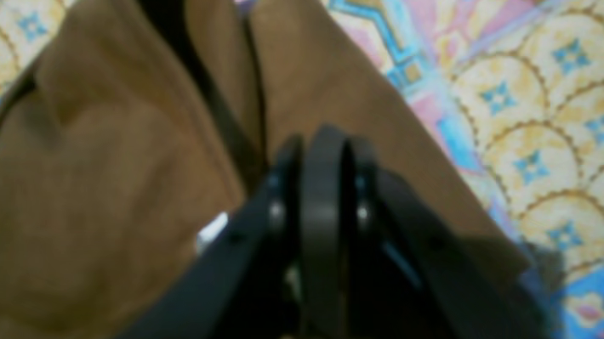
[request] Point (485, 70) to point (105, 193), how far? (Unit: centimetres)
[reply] Approximately 14 centimetres.
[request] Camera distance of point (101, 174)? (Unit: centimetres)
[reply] Approximately 17 centimetres.
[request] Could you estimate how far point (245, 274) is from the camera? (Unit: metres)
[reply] Approximately 0.07 metres.
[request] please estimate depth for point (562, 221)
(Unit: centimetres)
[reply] Approximately 16 centimetres.
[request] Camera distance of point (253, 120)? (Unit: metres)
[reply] Approximately 0.16 metres.
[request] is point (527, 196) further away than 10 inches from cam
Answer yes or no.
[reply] No.
